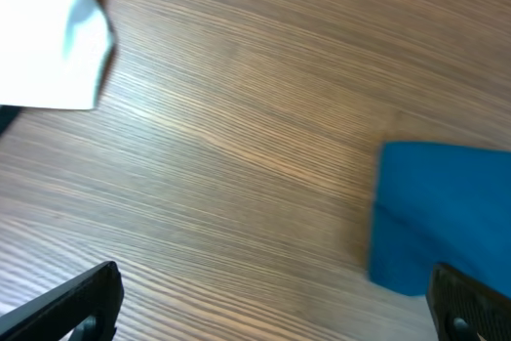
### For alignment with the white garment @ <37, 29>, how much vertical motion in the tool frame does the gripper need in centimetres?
up: 6.0 cm

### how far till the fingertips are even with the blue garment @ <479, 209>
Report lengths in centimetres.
19.1 cm

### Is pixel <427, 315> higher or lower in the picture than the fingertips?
lower

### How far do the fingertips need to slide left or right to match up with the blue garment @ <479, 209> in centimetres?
right: 20.1 cm

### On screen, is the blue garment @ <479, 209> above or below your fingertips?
above

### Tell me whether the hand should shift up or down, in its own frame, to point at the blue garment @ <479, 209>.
down

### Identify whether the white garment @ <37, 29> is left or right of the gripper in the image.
left

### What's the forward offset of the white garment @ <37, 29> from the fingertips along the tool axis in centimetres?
19.6 cm

